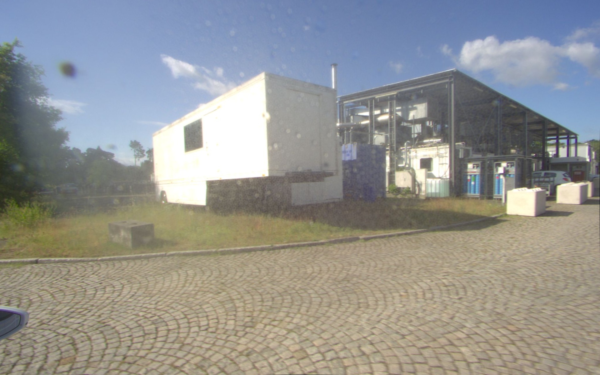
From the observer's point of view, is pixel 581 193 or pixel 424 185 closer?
pixel 581 193

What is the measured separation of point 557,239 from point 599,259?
1.76 metres

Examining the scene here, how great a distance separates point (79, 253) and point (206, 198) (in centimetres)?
474

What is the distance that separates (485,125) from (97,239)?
30028 mm

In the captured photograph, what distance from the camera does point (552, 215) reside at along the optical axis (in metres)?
10.5

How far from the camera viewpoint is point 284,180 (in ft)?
26.2

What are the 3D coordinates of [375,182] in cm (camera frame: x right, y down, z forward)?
(387, -53, 1579)

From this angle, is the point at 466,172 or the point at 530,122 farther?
the point at 530,122

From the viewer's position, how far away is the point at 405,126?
21.6 metres

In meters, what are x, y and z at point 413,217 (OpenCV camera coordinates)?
(3.36, 0.70, 9.14)

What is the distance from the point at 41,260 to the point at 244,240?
3.84 m

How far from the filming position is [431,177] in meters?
18.6

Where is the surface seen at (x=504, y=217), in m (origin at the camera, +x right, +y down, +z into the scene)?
(6.66, 0.77, 10.02)

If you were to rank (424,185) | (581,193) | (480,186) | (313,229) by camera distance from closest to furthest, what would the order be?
(313,229)
(581,193)
(480,186)
(424,185)

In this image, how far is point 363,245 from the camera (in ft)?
21.0

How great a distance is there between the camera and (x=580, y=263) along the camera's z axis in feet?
16.2

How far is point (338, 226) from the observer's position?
7932 mm

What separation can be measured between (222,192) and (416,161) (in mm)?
12701

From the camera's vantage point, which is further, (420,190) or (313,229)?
(420,190)

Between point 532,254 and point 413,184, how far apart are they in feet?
45.8

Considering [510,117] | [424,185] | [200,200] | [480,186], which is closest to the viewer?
[200,200]

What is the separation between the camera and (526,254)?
5551 millimetres

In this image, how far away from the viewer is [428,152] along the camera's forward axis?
18496mm
